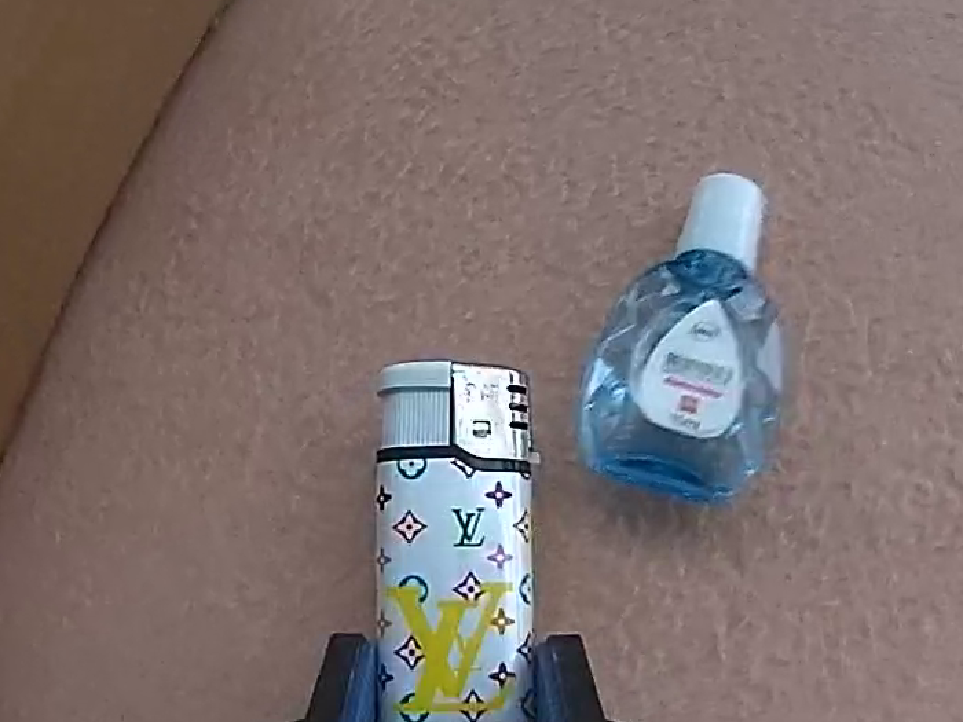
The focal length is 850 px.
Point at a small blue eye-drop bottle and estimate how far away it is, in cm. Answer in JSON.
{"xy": [681, 389], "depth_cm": 12.2}
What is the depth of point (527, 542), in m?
0.120
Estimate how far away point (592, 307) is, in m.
0.146
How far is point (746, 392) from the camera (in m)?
0.121
